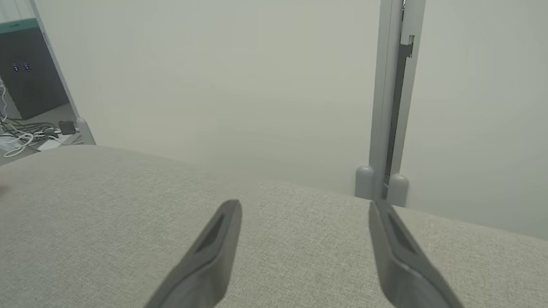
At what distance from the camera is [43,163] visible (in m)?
0.523

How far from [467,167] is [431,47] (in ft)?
0.732

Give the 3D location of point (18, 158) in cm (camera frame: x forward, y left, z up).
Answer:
(143.6, 111.4, -2.0)

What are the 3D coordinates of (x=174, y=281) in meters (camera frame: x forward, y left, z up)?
(0.074, 0.023, -0.030)

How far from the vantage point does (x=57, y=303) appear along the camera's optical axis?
0.816ft

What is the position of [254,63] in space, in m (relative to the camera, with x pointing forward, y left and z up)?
(0.693, 0.042, 0.192)

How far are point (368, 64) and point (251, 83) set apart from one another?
0.864ft

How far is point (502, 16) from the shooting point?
1.438 feet

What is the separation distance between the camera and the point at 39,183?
0.447 meters

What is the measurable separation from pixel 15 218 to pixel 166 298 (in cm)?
40.7

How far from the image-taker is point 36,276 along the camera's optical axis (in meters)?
0.278

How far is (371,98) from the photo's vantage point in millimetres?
601

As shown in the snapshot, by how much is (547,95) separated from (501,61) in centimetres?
8.5

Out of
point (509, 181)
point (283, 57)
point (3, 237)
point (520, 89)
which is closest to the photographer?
point (3, 237)

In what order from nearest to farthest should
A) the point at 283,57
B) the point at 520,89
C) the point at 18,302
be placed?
1. the point at 18,302
2. the point at 520,89
3. the point at 283,57

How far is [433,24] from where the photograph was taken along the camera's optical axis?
19.28 inches

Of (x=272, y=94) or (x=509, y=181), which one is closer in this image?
(x=509, y=181)

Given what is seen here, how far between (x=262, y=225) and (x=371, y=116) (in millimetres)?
390

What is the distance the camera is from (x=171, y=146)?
0.951 meters

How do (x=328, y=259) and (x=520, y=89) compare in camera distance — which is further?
(x=520, y=89)

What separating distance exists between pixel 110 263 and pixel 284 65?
19.58 inches

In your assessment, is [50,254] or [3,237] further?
[3,237]

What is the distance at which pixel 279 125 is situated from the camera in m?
0.730
